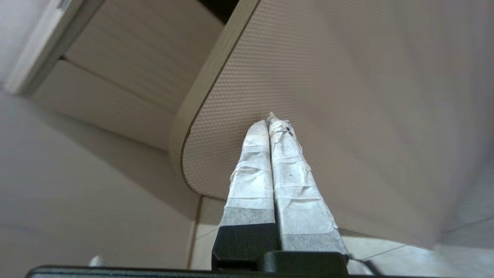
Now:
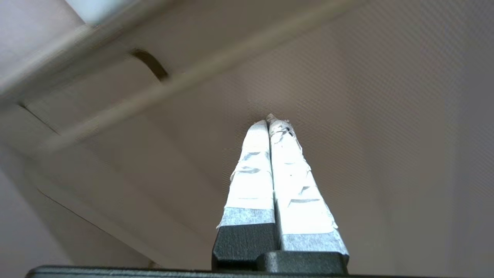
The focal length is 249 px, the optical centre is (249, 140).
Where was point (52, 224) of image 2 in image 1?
[114, 163]
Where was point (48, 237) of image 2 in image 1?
[116, 173]
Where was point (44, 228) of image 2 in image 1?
[110, 167]
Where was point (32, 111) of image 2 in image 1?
[68, 55]
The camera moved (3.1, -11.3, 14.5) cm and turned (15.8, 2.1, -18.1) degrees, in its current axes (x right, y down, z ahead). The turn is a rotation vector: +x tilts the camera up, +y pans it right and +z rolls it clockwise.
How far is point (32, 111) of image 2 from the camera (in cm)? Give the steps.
Match in image 1: (68, 55)
Lens distortion: small
Without the rotation = (68, 55) rotated by (-15.8, -2.1, 18.1) degrees = (93, 75)
Disparity in x = 93 - 32 = 61 px
Pixels from centre = 93 - 249 = -156 px
Depth = (focal length * move right - pixels from centre * move ahead) / disparity = (249 * 3.1 - (-156) * 14.5) / 61 = (771.9 - (-2262)) / 61 = 3033.9 / 61 = 49.7 cm
